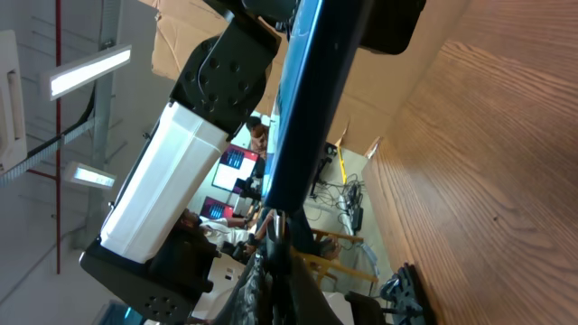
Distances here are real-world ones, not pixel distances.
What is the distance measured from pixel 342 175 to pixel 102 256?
9.167 ft

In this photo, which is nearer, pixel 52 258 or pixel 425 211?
pixel 425 211

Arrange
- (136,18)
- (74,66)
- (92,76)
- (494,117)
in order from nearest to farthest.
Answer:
(494,117) < (74,66) < (92,76) < (136,18)

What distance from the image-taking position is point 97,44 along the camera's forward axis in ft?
11.212

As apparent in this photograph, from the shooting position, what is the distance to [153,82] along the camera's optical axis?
11.923ft

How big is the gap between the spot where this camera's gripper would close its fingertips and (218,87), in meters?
0.149

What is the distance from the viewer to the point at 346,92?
82.3 centimetres

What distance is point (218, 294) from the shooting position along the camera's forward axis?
0.316 meters

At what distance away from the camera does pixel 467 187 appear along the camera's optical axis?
485 mm

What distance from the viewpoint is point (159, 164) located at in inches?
9.22

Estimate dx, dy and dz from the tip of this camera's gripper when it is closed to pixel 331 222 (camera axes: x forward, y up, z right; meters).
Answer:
(2.737, -0.563, 0.442)

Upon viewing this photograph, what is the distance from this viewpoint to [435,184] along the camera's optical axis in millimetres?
563

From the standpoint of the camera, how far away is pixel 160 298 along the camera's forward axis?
29.3cm

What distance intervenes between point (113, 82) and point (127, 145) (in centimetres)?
81.1

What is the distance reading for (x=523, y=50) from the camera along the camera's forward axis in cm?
47.3

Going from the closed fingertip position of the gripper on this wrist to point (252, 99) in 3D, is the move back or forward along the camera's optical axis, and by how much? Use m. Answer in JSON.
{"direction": "forward", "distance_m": 0.117}

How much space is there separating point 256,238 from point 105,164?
115.78 inches

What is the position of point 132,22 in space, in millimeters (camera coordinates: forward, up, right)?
(3475, 1664, -1846)

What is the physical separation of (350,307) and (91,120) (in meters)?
3.582

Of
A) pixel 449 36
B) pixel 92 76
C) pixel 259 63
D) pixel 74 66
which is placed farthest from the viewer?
pixel 92 76

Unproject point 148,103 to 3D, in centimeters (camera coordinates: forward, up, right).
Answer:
(369.4, 72.9, -174.7)

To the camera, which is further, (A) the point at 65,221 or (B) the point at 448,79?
(A) the point at 65,221

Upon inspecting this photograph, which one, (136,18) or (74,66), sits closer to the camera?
(74,66)

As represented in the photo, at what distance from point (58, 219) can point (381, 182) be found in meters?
4.008

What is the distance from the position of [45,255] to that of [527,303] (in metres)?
4.664

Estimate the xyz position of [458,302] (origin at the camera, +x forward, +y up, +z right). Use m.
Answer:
(0.423, -0.208, 0.251)

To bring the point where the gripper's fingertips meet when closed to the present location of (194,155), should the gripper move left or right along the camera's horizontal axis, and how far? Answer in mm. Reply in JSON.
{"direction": "left", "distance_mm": 72}
